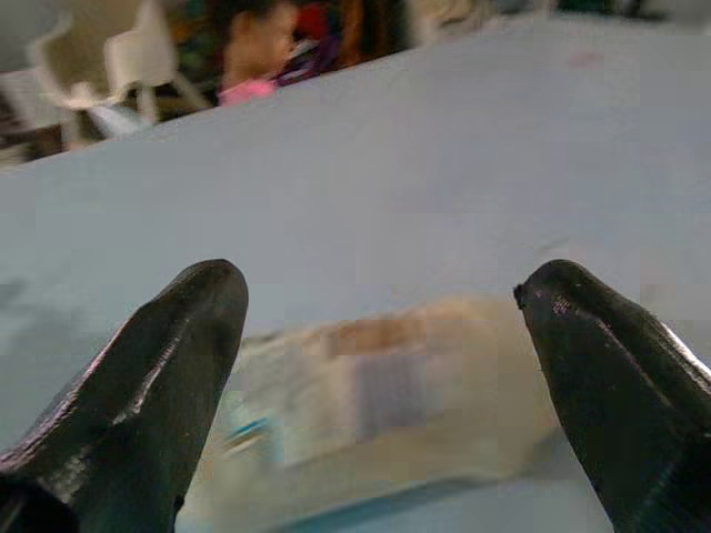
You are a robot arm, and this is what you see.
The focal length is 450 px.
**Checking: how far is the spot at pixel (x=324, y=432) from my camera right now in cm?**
15.5

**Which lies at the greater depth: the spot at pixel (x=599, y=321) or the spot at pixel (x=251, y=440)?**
spot at pixel (x=251, y=440)

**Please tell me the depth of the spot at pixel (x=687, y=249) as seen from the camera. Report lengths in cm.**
21.6

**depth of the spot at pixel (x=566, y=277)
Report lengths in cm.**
8.9

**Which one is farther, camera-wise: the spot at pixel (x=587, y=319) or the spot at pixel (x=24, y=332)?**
spot at pixel (x=24, y=332)

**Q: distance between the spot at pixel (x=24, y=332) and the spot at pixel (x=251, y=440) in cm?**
14.3

